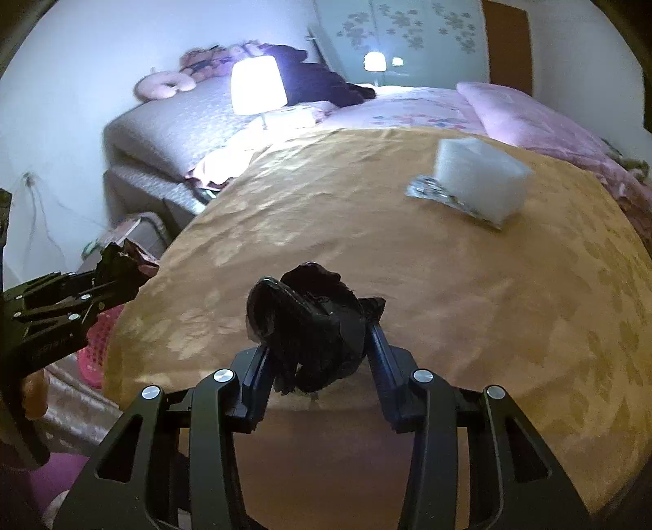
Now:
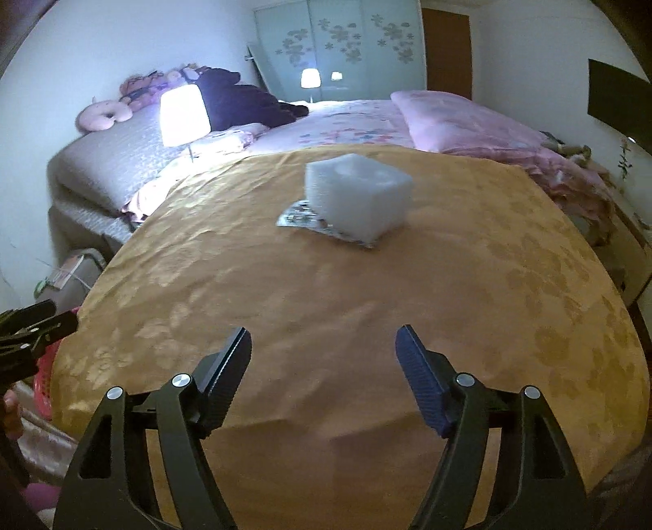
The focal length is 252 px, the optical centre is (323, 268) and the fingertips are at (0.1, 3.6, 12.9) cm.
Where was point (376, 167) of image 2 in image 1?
[498, 154]
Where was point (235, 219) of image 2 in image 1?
[351, 185]
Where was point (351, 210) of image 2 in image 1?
[487, 190]
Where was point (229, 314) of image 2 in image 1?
[371, 278]
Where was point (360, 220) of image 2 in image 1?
[494, 200]
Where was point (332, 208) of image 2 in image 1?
[467, 186]
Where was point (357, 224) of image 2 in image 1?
[491, 204]
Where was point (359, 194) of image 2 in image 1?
[496, 176]
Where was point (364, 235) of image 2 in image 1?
[497, 215]
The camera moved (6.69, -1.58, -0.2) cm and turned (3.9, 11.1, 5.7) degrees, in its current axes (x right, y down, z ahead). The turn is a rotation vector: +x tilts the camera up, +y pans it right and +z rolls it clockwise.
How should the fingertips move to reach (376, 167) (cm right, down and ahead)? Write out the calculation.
Match in image 1: (498, 154)
Lens distortion: too large to triangulate
Depth ≈ 20.4 cm
Right of the camera ≈ 4.6 cm
Down from the camera ≈ -8.8 cm
Offset = (right, down, depth) - fingertips = (4.6, -8.8, 20.4) - (0.1, 3.6, 12.9) = (4.5, -12.4, 7.5) cm
Would closing now pinch that exact spot? no
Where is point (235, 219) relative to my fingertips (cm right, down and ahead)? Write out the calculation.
Match in image 1: (351, 185)
Lens distortion: too large to triangulate
Depth ≈ 25.3 cm
Right of the camera ≈ -9.4 cm
Down from the camera ≈ -5.2 cm
Offset = (right, down, depth) - fingertips = (-9.4, -5.2, 25.3) - (0.1, 3.6, 12.9) = (-9.5, -8.8, 12.4) cm
Would closing now pinch that exact spot? no
